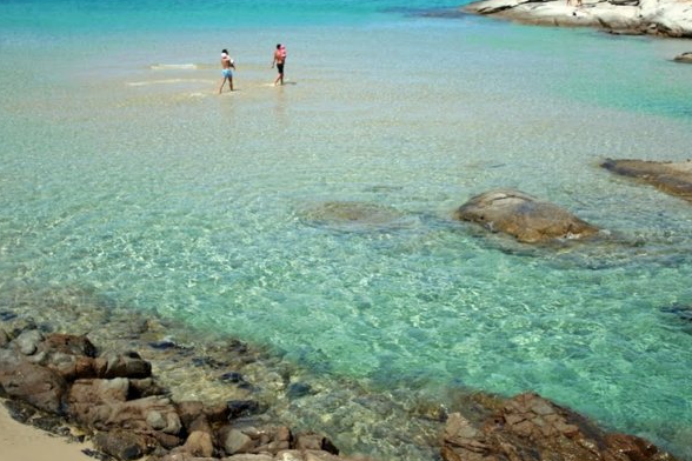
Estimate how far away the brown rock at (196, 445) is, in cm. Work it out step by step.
Endpoints: (181, 447), (214, 447)
Real span ≈ 28.0 cm
Span in the image = 214 - 181 = 33 px
Focal length ≈ 800 px
Distance from the camera = focal length · real span / span in the image = 800 · 28.0 / 33 = 678.8 cm
